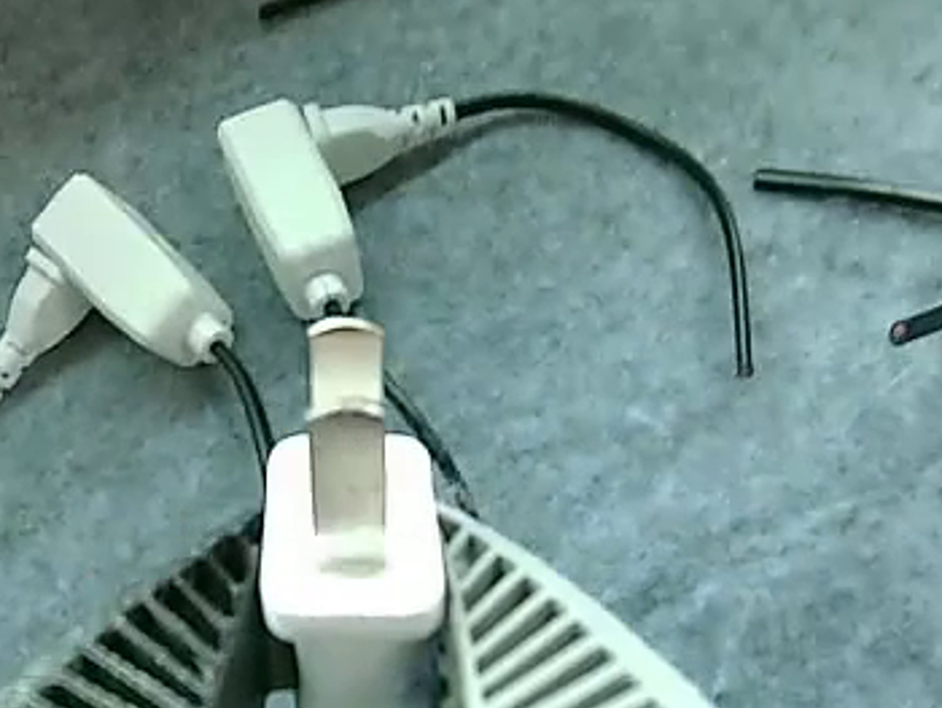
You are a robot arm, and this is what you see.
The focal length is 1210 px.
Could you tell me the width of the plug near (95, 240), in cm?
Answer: 2 centimeters
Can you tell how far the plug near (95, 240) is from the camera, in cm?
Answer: 29 centimeters
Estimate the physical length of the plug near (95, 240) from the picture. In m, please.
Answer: 0.05 meters
